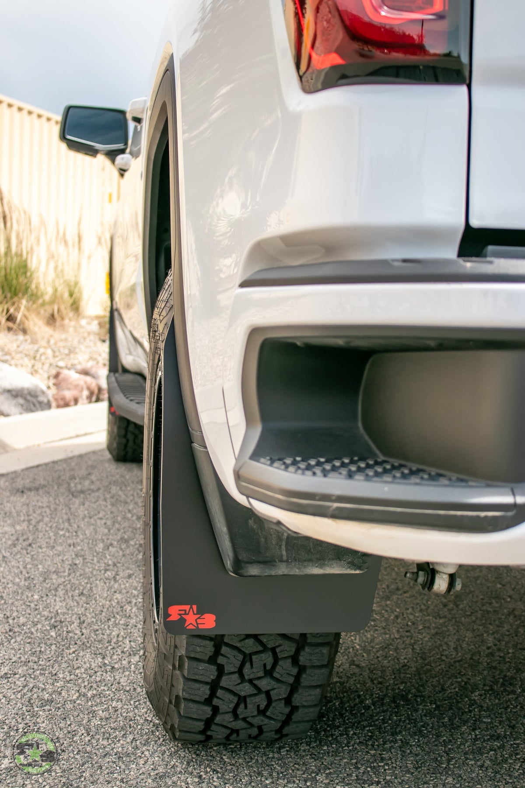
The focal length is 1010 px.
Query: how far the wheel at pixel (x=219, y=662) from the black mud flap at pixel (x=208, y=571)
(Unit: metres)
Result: 0.182
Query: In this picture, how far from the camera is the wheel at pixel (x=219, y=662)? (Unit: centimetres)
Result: 176.4
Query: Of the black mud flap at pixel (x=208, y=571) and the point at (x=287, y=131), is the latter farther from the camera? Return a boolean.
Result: false
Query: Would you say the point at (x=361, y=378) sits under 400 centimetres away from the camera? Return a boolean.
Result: true
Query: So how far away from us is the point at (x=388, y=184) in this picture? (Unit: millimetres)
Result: 1314
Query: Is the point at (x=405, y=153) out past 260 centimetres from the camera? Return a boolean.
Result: false
